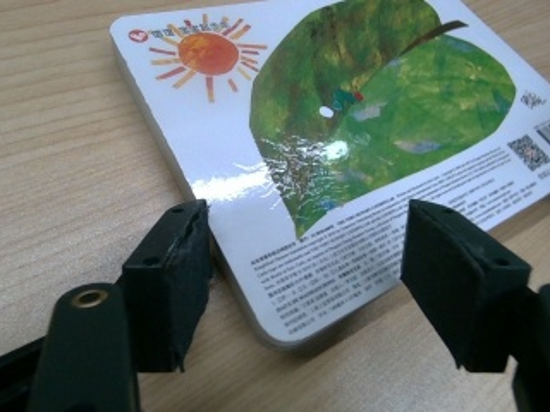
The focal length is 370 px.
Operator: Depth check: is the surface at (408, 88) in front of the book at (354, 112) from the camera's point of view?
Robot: no
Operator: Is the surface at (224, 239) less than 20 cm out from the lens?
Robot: yes
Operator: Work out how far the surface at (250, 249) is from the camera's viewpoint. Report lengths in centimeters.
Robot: 9.2
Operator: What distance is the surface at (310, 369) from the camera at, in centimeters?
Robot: 10.0
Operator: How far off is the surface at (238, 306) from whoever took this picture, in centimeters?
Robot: 9.4
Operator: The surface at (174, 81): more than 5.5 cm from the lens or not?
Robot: yes
